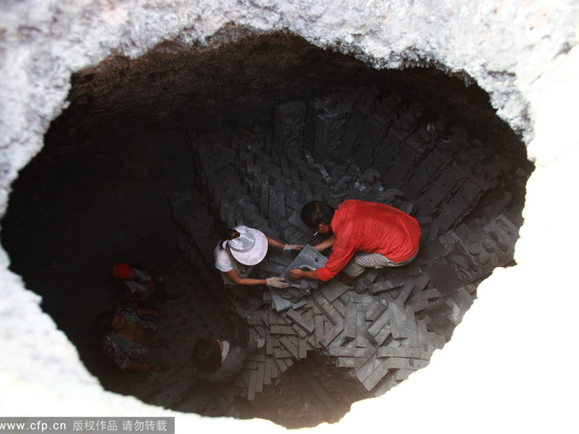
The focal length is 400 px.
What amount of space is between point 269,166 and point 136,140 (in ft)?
5.23

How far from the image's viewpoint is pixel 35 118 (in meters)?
2.37

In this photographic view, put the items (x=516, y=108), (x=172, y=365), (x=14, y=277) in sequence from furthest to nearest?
(x=172, y=365)
(x=516, y=108)
(x=14, y=277)

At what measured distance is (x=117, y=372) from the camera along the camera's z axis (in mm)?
4731

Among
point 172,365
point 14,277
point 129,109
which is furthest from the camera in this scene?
point 172,365

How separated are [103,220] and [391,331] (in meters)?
3.71

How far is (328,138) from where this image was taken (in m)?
4.92

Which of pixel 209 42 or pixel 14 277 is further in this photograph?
pixel 209 42

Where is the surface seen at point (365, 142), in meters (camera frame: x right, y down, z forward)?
(0.93, -0.91, 4.93)

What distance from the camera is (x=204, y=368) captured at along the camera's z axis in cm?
387

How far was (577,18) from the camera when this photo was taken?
2.39 meters

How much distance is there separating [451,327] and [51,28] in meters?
4.12

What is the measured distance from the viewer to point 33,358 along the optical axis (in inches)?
75.2

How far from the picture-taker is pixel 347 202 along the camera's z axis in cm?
409

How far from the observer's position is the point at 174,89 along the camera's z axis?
13.7ft

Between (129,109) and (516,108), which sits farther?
(129,109)

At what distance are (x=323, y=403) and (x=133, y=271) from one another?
2.76m

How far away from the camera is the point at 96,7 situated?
100 inches

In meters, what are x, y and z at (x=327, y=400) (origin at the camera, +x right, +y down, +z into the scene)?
(0.43, 2.09, 4.60)

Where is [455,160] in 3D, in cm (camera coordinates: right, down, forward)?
(182, -62, 439)

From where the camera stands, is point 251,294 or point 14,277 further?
point 251,294

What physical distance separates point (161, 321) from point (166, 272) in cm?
69

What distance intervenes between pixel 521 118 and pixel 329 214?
6.25ft
